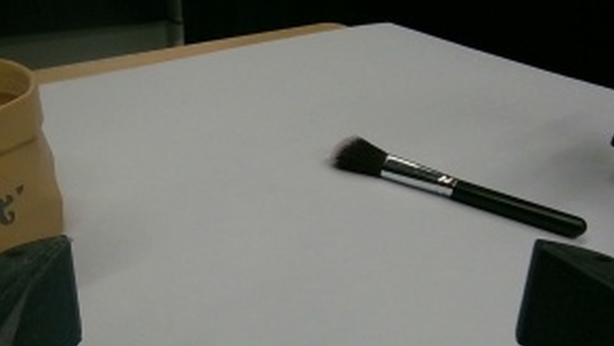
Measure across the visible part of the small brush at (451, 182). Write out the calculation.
Actual size ~ 14.8 cm
Edge pixels: (338, 149), (585, 223)
Apparent size = sqrt((585 - 338)**2 + (223 - 149)**2) = 258 px
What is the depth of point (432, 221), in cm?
26.9
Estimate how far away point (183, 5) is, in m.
1.743
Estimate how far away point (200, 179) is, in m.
0.289
